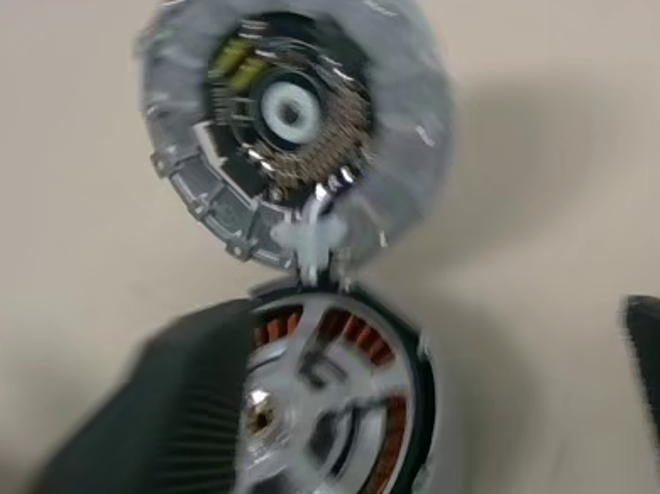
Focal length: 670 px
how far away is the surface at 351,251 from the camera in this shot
That's 18.5 cm.
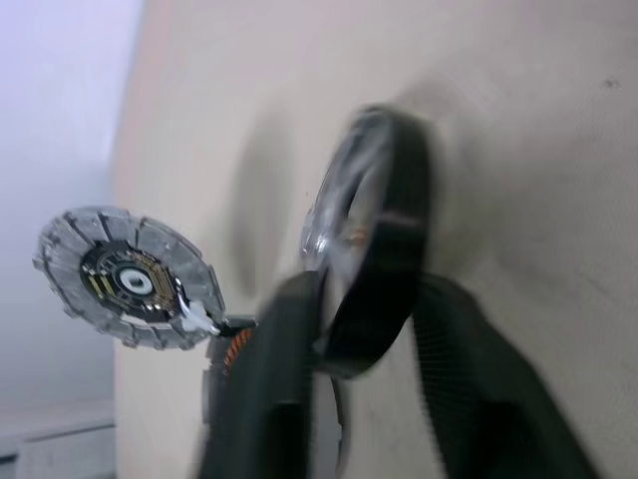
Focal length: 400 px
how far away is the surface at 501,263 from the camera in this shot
That's 10.6 cm.
